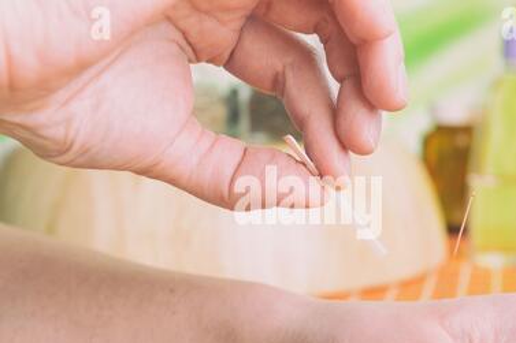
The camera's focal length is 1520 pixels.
Compared with the amber glass bottle at pixel <450, 159>, is the point at <299, 4> closer to the camera? (yes/no) yes
Which sits further from the lens, the point at <489, 166> or the point at <267, 332>? the point at <489, 166>
How much distance separates the camera from the thin metal needle at pixel <463, 224>? No need to be exact. Don't use digits. fifty-nine centimetres
